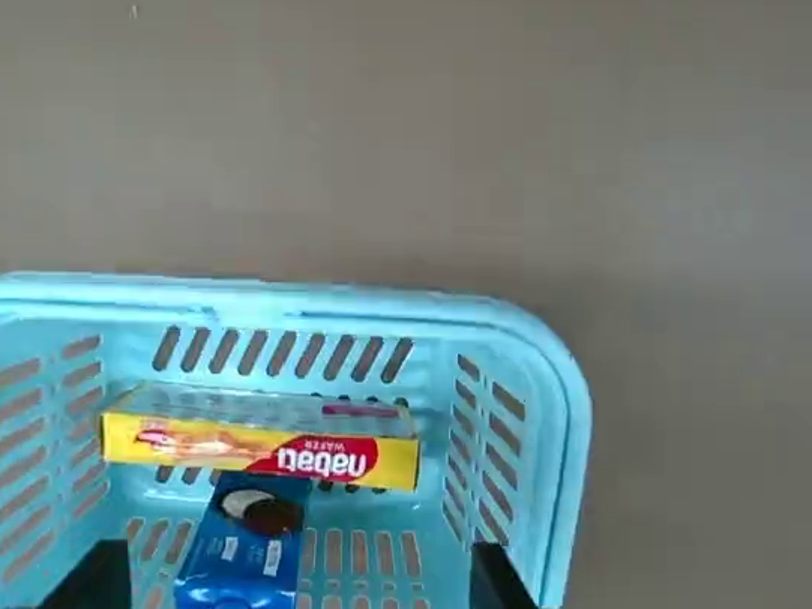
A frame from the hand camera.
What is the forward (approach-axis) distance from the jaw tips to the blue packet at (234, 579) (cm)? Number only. 13.2
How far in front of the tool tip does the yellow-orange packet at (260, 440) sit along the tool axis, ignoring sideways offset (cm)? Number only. 19.8
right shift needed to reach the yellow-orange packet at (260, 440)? no
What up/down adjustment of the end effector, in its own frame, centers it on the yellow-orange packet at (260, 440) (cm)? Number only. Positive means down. 2.2
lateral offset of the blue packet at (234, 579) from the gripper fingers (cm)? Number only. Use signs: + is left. 4.5
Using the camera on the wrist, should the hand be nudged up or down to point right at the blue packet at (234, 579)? down
